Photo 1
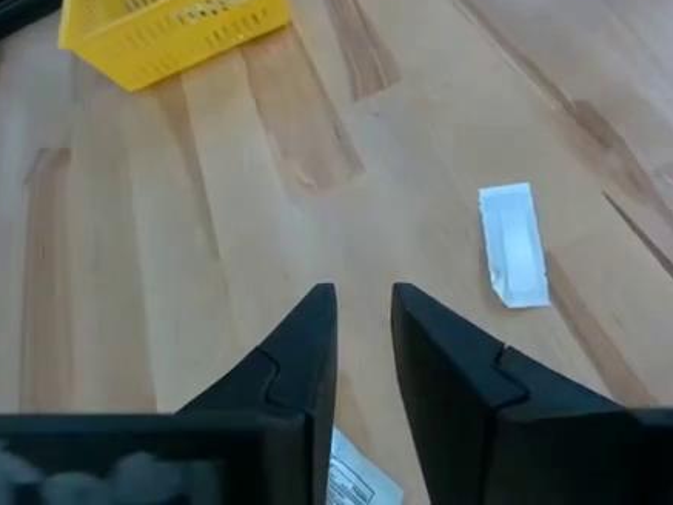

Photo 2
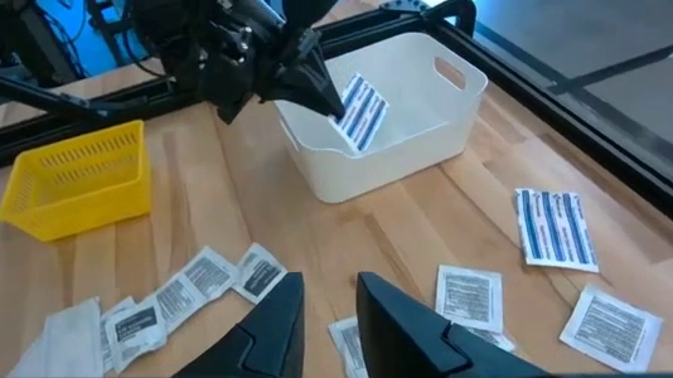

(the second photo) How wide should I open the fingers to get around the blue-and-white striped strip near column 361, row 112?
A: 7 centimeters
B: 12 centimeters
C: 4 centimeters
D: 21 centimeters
C
